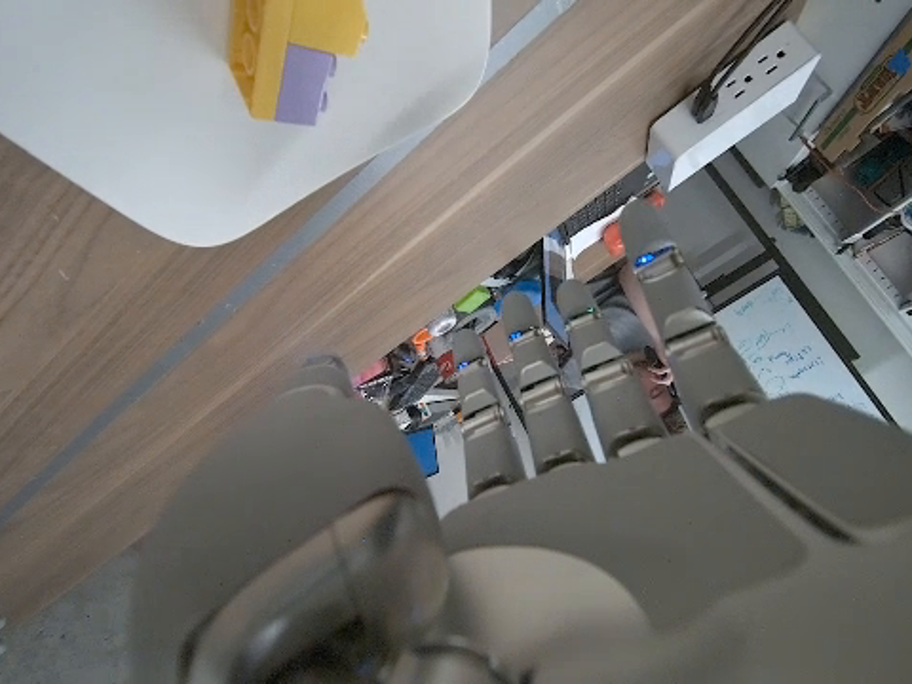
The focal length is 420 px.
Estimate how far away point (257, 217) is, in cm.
24.8
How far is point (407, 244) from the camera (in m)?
0.39
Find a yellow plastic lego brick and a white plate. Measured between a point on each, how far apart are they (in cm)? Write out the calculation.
Yellow plastic lego brick: pixel (329, 29), depth ≈ 16.3 cm
White plate: pixel (97, 78), depth ≈ 16.2 cm
Offset across the image ≈ 9.1 cm
Depth offset = 16.3 − 16.2 = 0.1 cm
Total distance = √(offset across the image² + depth offset²) = √(9.1² + 0.1²) = 9.1 cm
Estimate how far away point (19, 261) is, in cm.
22.2
